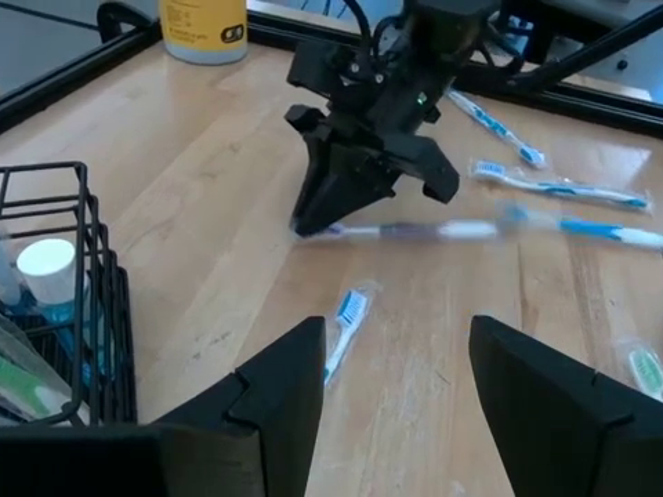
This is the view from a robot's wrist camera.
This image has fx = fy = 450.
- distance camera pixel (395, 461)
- I'd say 9.8 inches.
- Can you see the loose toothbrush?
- yes
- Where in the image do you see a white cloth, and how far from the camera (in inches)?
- This image doesn't seem to have a white cloth in it.
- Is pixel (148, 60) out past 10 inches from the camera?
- yes
